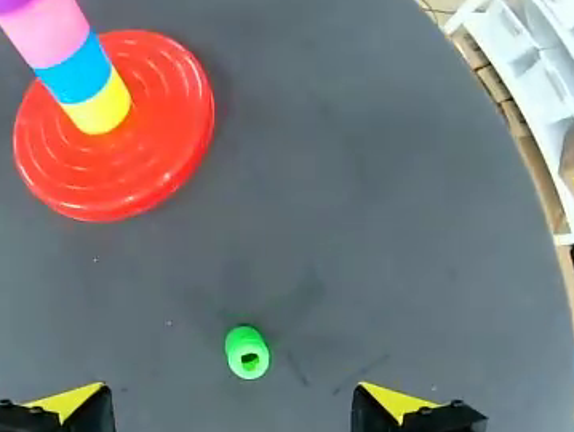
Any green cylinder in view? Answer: Yes.
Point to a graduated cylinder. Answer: Not in frame.
